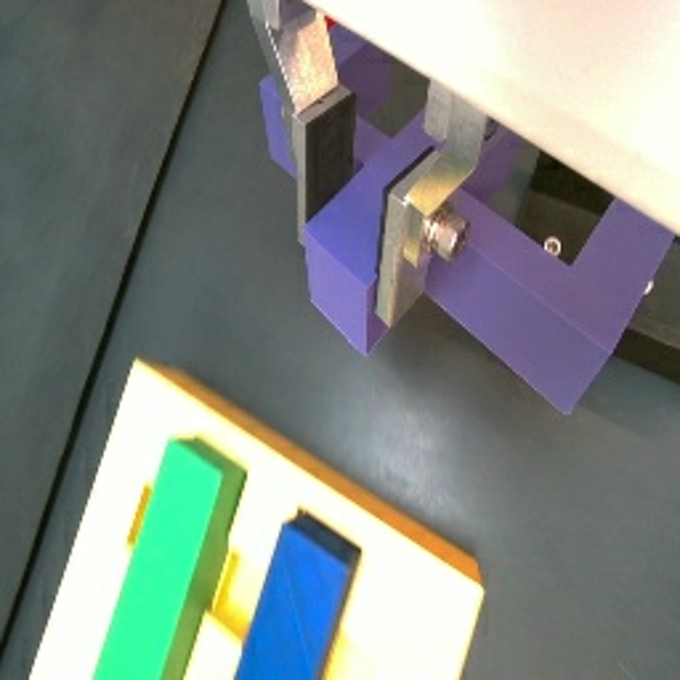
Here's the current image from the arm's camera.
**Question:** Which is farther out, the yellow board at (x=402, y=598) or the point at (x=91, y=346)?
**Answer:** point at (x=91, y=346)

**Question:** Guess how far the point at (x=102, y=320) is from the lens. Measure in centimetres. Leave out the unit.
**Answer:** 33.5

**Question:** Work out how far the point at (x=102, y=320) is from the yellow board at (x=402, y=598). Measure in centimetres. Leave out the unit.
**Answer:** 27.8

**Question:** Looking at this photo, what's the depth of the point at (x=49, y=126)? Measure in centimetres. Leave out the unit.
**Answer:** 30.3

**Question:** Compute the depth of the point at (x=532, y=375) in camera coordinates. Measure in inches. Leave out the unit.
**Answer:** 6.0

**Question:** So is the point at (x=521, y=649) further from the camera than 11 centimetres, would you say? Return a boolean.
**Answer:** True

